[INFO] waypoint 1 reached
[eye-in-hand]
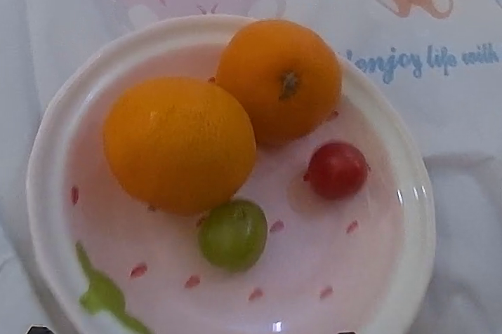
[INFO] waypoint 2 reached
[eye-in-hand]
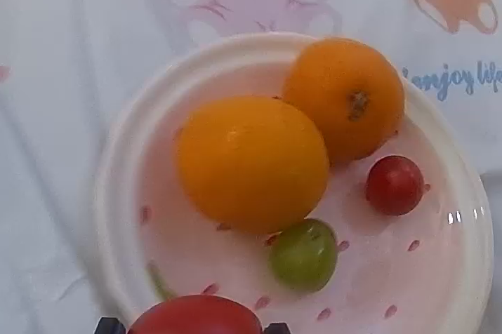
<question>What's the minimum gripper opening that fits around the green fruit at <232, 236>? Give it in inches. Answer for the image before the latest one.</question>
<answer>1.2 inches</answer>
